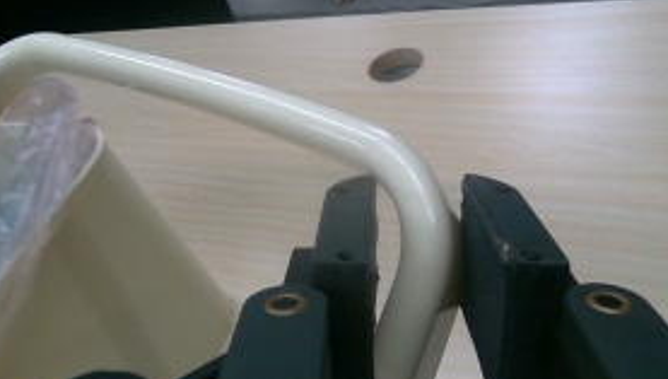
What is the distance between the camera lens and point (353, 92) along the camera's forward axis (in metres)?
0.45

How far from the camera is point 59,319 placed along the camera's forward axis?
0.739 ft

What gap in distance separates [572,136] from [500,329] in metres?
0.30

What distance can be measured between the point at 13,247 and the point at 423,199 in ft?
0.59

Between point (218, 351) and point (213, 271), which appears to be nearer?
point (218, 351)

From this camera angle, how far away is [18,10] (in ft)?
4.22

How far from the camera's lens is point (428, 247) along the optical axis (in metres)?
0.09

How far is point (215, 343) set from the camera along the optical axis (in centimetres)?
31.8

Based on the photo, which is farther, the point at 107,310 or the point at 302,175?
the point at 302,175

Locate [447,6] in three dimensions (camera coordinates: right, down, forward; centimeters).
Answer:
(37.8, -60.8, 170.5)

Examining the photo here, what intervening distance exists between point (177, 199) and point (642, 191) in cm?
33.6

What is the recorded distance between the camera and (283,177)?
15.99 inches

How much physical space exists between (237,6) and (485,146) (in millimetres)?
2024

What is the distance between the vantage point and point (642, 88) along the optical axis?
1.138ft

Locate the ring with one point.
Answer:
(223, 95)

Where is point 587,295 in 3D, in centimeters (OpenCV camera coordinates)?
(3.5, 1.5, 7.0)

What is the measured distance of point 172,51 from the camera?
61.3cm
